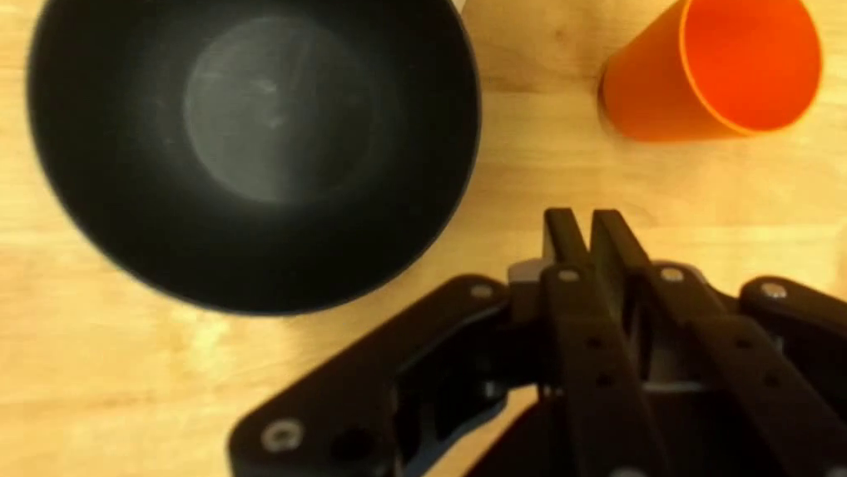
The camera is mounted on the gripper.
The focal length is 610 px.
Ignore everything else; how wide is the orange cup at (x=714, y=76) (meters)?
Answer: 0.068
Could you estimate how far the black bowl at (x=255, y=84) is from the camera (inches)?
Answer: 11.8
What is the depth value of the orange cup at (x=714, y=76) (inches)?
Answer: 12.5
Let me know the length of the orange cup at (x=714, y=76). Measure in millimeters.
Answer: 100
